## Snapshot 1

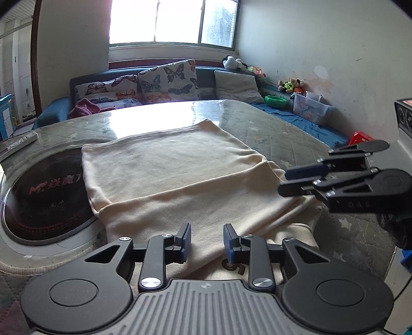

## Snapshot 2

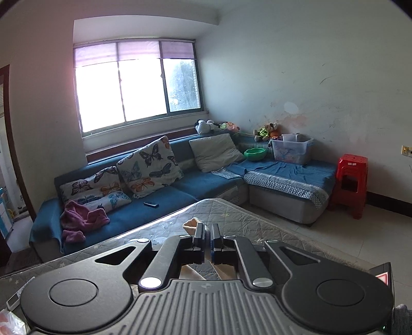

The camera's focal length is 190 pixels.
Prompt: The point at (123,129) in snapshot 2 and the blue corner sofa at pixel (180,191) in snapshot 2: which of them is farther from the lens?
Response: Between the point at (123,129) in snapshot 2 and the blue corner sofa at pixel (180,191) in snapshot 2, the more distant from the lens is the point at (123,129) in snapshot 2.

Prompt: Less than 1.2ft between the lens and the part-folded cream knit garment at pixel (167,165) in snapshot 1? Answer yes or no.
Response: yes

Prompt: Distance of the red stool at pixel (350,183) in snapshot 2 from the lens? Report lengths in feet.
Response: The z-distance from the camera to the red stool at pixel (350,183) in snapshot 2 is 4.7ft.

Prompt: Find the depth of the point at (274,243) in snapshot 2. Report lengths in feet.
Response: Measured from the camera, the point at (274,243) in snapshot 2 is 0.3ft away.

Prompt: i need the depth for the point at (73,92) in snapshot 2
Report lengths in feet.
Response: The camera is separated from the point at (73,92) in snapshot 2 by 4.7ft.

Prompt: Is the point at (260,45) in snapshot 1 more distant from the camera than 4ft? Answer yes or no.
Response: yes

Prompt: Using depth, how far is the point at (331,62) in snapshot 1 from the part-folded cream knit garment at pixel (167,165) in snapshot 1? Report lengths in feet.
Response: The actual distance between the point at (331,62) in snapshot 1 and the part-folded cream knit garment at pixel (167,165) in snapshot 1 is close to 7.5ft.

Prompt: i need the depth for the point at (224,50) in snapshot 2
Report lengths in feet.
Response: The point at (224,50) in snapshot 2 sits 7.7ft from the camera.

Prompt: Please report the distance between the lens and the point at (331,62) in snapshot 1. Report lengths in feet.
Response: The point at (331,62) in snapshot 1 lies at roughly 4.9ft from the camera.

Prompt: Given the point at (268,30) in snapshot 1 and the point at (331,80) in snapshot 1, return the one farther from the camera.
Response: Of the point at (268,30) in snapshot 1 and the point at (331,80) in snapshot 1, the more distant from the viewpoint is the point at (268,30) in snapshot 1.

